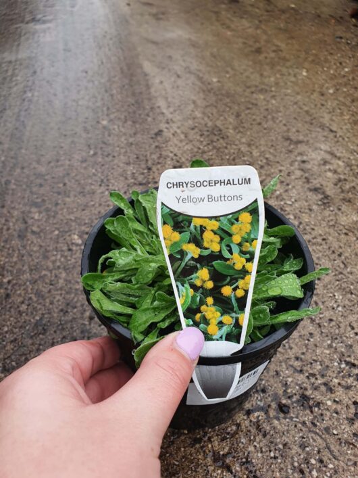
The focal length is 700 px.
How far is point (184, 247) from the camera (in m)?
0.385
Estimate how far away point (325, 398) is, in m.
0.516
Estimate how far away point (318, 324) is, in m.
0.563
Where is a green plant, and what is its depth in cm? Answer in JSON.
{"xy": [150, 281], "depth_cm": 41.6}
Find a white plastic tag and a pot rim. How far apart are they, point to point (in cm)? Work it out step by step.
White plastic tag: pixel (213, 257), depth ≈ 39.2 cm
Pot rim: pixel (245, 349), depth ≈ 38.7 cm
Gap across the image ≈ 5.3 cm
Depth gap = 39.2 - 38.7 = 0.5 cm
Straight-line distance = √(gap across the image² + depth gap²) = √(5.3² + 0.5²) = 5.3 cm
